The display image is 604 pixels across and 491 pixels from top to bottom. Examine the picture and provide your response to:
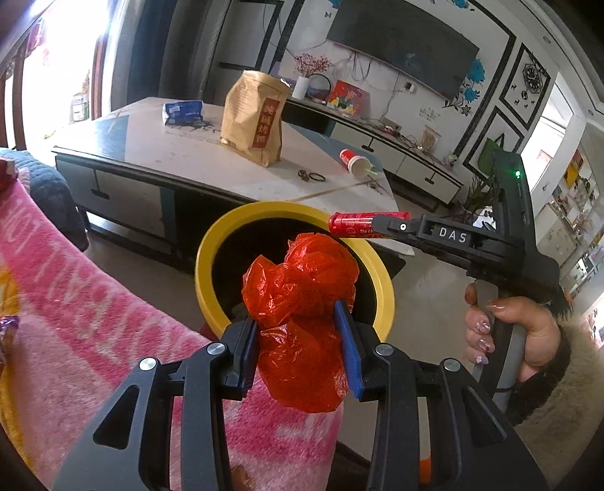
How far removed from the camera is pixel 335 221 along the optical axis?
0.262m

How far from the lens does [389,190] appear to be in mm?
802

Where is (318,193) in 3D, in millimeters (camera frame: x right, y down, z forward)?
(46, -146, 606)

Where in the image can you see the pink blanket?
(94, 321)

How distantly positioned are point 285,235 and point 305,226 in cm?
3.6

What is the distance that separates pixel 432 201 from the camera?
1914mm

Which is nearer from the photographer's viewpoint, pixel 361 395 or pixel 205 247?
pixel 361 395

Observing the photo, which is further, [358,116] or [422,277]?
[358,116]

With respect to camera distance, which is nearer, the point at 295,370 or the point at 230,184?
the point at 295,370

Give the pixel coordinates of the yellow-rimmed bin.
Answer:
(211, 241)

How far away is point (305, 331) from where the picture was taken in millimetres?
94

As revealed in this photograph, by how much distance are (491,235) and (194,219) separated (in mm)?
607

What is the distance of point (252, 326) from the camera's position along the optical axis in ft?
0.308

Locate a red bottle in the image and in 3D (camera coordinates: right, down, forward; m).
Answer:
(348,228), at (0.053, -0.022, 0.252)

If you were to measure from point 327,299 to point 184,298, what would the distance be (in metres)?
0.762

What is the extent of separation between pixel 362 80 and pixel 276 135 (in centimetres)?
165.2

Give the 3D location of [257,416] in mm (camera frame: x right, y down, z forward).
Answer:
(-28, 111, 122)

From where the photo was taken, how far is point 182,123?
0.696 meters

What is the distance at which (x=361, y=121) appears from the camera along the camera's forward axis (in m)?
1.674

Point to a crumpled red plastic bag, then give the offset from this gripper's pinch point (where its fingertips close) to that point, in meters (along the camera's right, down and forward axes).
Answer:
(299, 291), offset (0.000, -0.016, -0.031)

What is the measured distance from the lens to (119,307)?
0.443 ft
